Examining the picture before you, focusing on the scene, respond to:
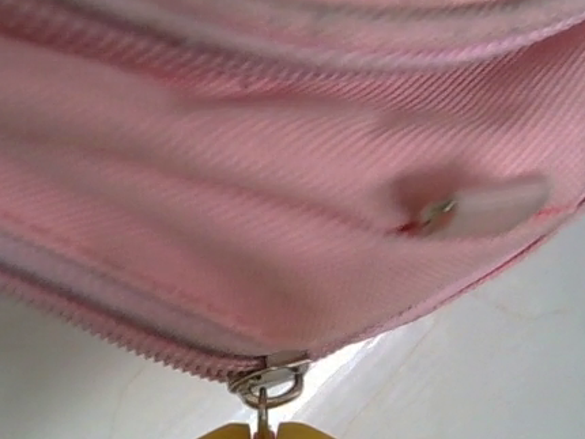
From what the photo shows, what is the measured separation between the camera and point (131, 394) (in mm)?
154

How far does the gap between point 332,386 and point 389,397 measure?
2.2 centimetres

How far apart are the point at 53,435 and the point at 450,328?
13.6 centimetres

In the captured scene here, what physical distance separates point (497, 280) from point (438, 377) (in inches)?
1.64

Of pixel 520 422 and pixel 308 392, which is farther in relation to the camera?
pixel 520 422

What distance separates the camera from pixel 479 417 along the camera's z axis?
0.638 ft

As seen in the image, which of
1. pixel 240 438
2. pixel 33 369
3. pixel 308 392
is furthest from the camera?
pixel 308 392

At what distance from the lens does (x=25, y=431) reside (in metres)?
0.143

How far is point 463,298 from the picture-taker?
0.195 meters

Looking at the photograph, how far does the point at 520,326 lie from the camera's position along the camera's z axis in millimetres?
203

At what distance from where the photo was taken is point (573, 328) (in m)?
0.211

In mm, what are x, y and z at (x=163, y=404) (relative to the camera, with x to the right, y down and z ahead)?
(-39, 56, 157)

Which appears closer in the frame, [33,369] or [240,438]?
[240,438]

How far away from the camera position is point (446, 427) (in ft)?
0.622

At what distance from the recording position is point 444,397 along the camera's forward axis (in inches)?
7.48

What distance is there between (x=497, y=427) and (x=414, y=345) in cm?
4.8

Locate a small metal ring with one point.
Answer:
[274, 379]

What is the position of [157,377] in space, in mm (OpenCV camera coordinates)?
(-41, 48, 156)

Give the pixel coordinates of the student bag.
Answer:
(229, 135)
